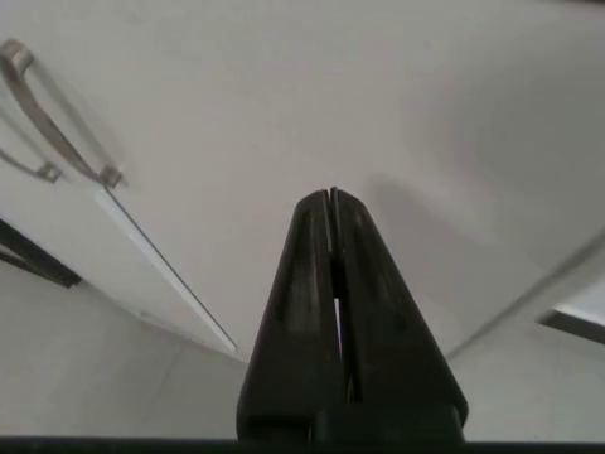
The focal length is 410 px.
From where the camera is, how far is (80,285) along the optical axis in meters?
0.956

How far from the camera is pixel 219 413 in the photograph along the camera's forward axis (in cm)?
80.0

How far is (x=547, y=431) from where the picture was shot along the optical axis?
29.88 inches

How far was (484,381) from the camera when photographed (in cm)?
80.3

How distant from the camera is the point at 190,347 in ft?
2.838

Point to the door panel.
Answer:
[276,87]

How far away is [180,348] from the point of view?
86.3cm

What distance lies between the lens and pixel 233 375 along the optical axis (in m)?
0.830

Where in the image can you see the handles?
(43, 117)

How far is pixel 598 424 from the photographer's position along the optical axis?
75.4 cm
